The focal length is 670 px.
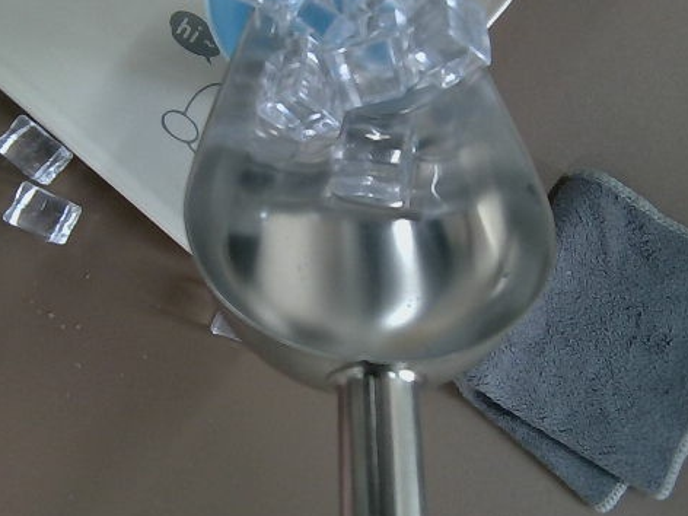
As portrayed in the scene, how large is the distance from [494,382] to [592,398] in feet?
0.177

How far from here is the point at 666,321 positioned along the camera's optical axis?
0.333m

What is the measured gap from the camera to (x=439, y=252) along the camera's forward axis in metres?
0.136

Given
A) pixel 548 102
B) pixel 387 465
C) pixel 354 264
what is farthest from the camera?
pixel 548 102

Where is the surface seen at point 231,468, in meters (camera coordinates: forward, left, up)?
(0.319, 0.054, -0.100)

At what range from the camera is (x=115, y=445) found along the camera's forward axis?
31.4cm

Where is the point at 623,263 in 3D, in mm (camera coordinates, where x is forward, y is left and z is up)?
(332, -136, -3)

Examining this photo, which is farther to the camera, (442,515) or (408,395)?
(442,515)

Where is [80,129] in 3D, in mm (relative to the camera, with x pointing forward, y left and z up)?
(316, 124, 61)

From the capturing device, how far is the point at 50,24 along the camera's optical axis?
317 millimetres

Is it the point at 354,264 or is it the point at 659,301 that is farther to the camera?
the point at 659,301

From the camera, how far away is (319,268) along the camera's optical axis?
133mm

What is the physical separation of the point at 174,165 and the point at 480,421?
0.194 m

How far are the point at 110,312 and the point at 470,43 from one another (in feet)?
0.743

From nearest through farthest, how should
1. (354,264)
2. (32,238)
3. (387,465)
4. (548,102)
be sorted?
(387,465) < (354,264) < (32,238) < (548,102)

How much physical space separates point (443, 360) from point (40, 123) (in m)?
0.255

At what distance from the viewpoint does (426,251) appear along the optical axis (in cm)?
13.5

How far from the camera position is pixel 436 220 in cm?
13.8

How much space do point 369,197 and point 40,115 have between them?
230mm

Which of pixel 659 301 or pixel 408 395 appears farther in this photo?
pixel 659 301

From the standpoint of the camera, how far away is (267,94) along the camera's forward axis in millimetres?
152

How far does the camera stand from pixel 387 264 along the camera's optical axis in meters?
0.133

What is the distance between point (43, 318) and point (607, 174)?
0.908ft
